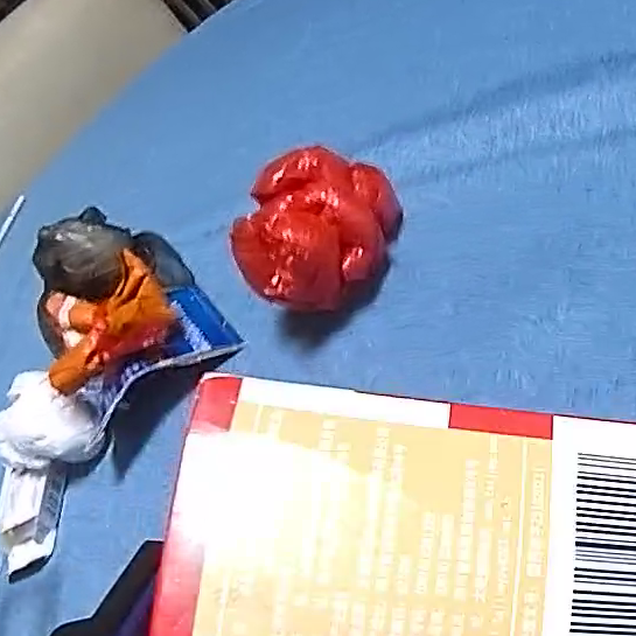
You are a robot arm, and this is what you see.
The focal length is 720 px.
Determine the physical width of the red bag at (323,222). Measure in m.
0.054 metres
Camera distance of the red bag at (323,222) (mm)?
268 millimetres
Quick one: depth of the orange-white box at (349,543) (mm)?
92 millimetres
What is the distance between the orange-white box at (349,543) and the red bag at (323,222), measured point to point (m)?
0.192 metres
